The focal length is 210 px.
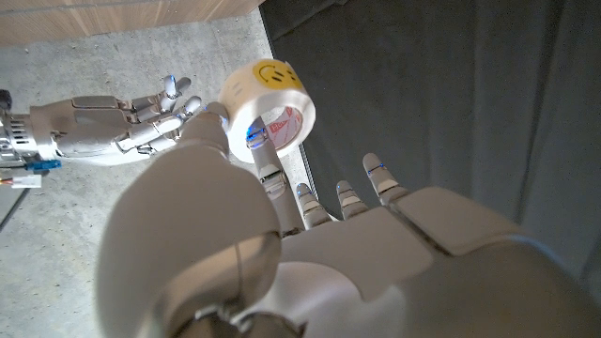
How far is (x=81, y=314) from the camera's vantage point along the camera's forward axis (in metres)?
0.744

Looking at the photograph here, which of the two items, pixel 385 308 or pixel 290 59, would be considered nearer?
pixel 385 308

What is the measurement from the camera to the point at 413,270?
0.055m

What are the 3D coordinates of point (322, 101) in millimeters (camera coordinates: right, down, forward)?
(95, -240, 753)

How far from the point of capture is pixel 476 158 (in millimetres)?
428

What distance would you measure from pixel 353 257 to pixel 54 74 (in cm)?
92.9

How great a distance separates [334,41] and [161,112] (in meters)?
0.499

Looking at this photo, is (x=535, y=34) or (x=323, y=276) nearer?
(x=323, y=276)

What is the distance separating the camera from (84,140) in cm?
24.6

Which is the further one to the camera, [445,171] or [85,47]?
[85,47]

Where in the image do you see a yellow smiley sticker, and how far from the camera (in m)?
[274, 73], 0.133 m

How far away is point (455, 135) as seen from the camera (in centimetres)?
44.3

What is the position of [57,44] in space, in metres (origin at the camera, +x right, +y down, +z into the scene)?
(-0.669, -0.334, 0.588)

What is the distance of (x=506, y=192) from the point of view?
41.0 centimetres

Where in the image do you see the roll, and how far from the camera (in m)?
[270,101], 0.129 m

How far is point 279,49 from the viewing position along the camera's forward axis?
0.824m

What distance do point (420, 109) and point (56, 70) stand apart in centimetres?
98.4

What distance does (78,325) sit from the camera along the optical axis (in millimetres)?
747

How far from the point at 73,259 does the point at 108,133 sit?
0.749 m
